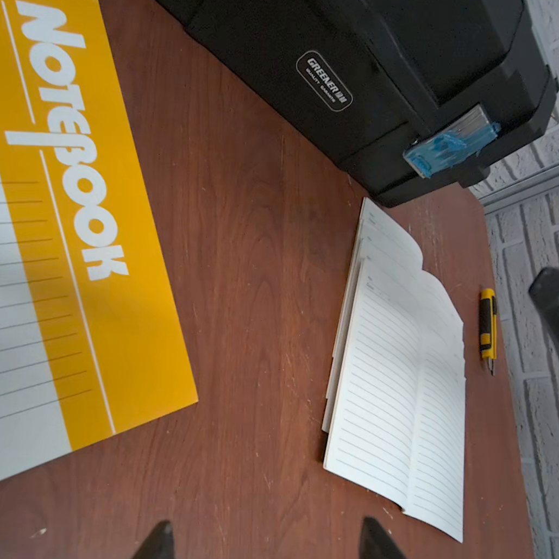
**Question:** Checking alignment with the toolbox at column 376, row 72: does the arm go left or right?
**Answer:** Right.

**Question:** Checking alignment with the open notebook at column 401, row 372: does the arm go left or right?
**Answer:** Right.

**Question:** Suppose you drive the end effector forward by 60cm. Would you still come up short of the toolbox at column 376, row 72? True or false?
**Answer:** False.

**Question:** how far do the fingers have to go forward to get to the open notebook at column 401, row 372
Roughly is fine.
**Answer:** 27cm.

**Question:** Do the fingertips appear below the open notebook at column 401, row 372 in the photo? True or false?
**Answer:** True.

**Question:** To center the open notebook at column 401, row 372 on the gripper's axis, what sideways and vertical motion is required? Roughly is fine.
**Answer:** 14cm right and 13cm down.

